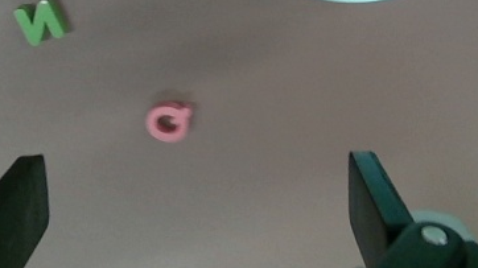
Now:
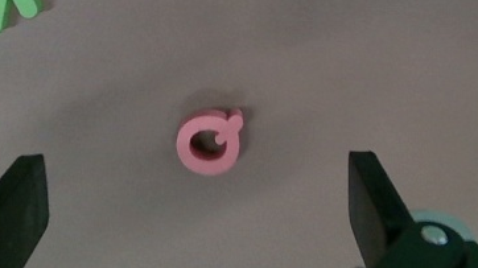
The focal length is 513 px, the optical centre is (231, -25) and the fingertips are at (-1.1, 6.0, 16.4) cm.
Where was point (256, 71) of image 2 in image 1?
[201, 82]
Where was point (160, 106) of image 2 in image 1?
[138, 97]
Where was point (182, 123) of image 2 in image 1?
[151, 109]
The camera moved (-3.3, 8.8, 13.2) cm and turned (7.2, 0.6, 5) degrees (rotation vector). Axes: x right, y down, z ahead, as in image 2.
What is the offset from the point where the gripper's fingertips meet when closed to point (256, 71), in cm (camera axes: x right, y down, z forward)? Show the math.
Same point in image 1: (201, 82)
Lens distortion: small
With the camera's turn undone = (201, 82) rotated by (-7.2, -0.6, -5) degrees = (207, 154)
Parallax in y = 154 - 71 = 83 px
Pixels from centre = 154 - (-25) = 179 px
Depth = (focal length * move down - pixels from centre * move ahead) / parallax = (513 * 8.8 - 179 * 13.2) / 83 = (4514.4 - 2362.8) / 83 = 2151.6 / 83 = 25.9 cm
Right of the camera = (x - centre x) * depth / focal length = (256 - 231) * 25.9 / 513 = 1.3 cm
Down from the camera = (y - centre y) * depth / focal length = (71 - (-25)) * 25.9 / 513 = 4.8 cm
From the fingertips = (right, down, depth) - fingertips = (1.3, 4.8, 25.9) - (-1.1, 6.0, 16.4) = (2.4, -1.2, 9.5) cm
Between the fingers? no
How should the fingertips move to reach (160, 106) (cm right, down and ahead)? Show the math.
Same point in image 1: (138, 97)
Lens distortion: small
With the camera's turn undone = (138, 97) rotated by (-7.2, -0.6, -5) degrees = (143, 176)
Parallax in y = 176 - 106 = 70 px
Pixels from centre = 176 - (-25) = 201 px
Depth = (focal length * move down - pixels from centre * move ahead) / parallax = (513 * 8.8 - 201 * 13.2) / 70 = (4514.4 - 2653.2) / 70 = 1861.2 / 70 = 26.6 cm
Right of the camera = (x - centre x) * depth / focal length = (160 - 231) * 26.6 / 513 = -3.7 cm
Down from the camera = (y - centre y) * depth / focal length = (106 - (-25)) * 26.6 / 513 = 6.8 cm
From the fingertips = (right, down, depth) - fingertips = (-3.7, 6.8, 26.6) - (-1.1, 6.0, 16.4) = (-2.6, 0.8, 10.2) cm
Between the fingers? no
